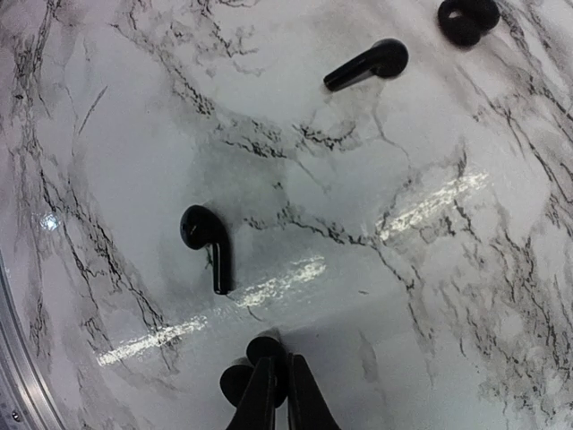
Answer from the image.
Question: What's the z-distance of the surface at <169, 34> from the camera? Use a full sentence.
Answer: The surface at <169, 34> appears at a camera distance of 12.4cm.

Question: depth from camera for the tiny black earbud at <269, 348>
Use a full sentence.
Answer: In camera coordinates, the tiny black earbud at <269, 348> has a depth of 10.2cm.

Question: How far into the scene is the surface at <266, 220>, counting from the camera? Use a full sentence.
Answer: The depth of the surface at <266, 220> is 10.8cm.

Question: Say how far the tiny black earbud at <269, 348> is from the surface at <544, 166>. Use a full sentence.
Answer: The distance separating the tiny black earbud at <269, 348> and the surface at <544, 166> is roughly 12.3cm.

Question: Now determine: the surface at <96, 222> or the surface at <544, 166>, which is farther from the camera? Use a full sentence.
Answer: Comparing how far the surface at <96, 222> and the surface at <544, 166> are from the camera, the farther is the surface at <96, 222>.

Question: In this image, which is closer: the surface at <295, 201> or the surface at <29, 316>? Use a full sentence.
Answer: Out of the surface at <295, 201> and the surface at <29, 316>, closest to the camera is the surface at <295, 201>.

